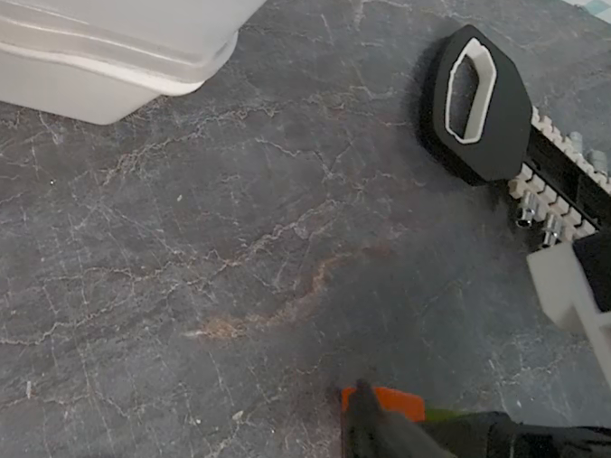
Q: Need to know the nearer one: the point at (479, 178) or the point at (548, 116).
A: Of the two, the point at (479, 178) and the point at (548, 116), the one nearest the camera is the point at (479, 178).
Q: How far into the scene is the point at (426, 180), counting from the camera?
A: From the viewpoint of this photo, the point at (426, 180) is 485 millimeters away.
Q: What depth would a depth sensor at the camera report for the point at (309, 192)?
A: Along the camera's viewing axis, the point at (309, 192) is 399 millimeters out.
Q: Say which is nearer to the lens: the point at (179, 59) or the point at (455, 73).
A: Weighing the point at (179, 59) against the point at (455, 73) for camera distance, the nearer is the point at (179, 59).
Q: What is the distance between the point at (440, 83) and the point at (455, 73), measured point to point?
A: As the crow flies, the point at (440, 83) to the point at (455, 73) is 30 millimeters.
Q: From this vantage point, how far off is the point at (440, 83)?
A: The camera is separated from the point at (440, 83) by 502 millimeters.
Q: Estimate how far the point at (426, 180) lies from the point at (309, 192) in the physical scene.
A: Between the point at (309, 192) and the point at (426, 180), the distance is 117 millimeters.
